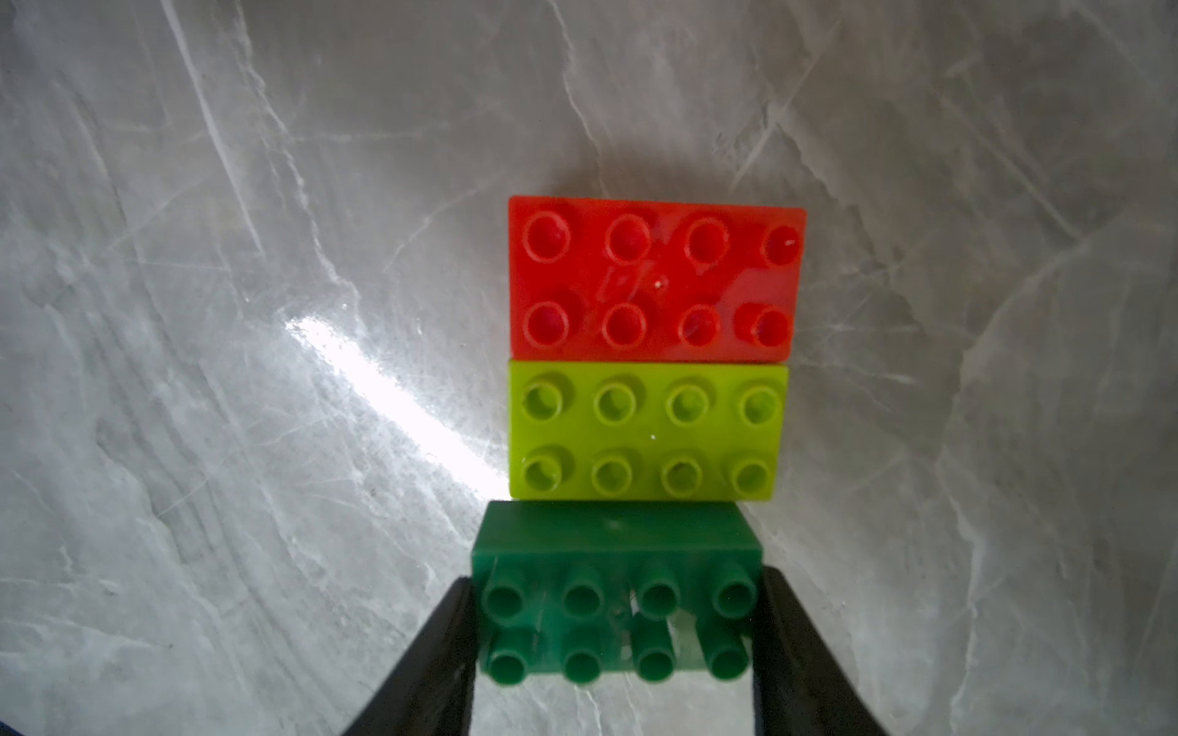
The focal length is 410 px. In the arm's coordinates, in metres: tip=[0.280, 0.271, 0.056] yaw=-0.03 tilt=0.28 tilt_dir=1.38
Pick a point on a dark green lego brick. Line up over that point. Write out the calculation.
Dark green lego brick: pixel (607, 586)
Spot straight below the gripper: (588, 602)
Error right in the picture: about 0.004 m
Error up in the picture: about 0.007 m
Picture right, in the arm's axes = (cos(yaw), sin(yaw)) = (cos(-0.03), sin(-0.03)) = (1.000, -0.030)
Picture up, in the arm's axes = (-sin(yaw), cos(yaw)) = (0.030, 1.000)
Move = error right * picture right + error up * picture up = 0.004 * (1.000, -0.030) + 0.007 * (0.030, 1.000) = (0.004, 0.007) m
Target = tip + move = (0.280, 0.271) + (0.004, 0.007) = (0.284, 0.278) m
Distance to move = sqrt(0.004^2 + 0.007^2) = 0.008 m
Lined up already (within 0.02 m)? 0.008 < 0.02, so yes
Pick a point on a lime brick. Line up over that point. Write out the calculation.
Lime brick: pixel (619, 430)
Spot straight below the gripper: (588, 602)
Error right in the picture: about 0.007 m
Error up in the picture: about 0.037 m
Picture right, in the arm's axes = (cos(yaw), sin(yaw)) = (cos(-0.03), sin(-0.03)) = (1.000, -0.030)
Picture up, in the arm's axes = (-sin(yaw), cos(yaw)) = (0.030, 1.000)
Move = error right * picture right + error up * picture up = 0.007 * (1.000, -0.030) + 0.037 * (0.030, 1.000) = (0.008, 0.037) m
Target = tip + move = (0.280, 0.271) + (0.008, 0.037) = (0.288, 0.308) m
Distance to move = sqrt(0.008^2 + 0.037^2) = 0.038 m
Lined up already (within 0.02 m)? 0.038 >= 0.02, so no
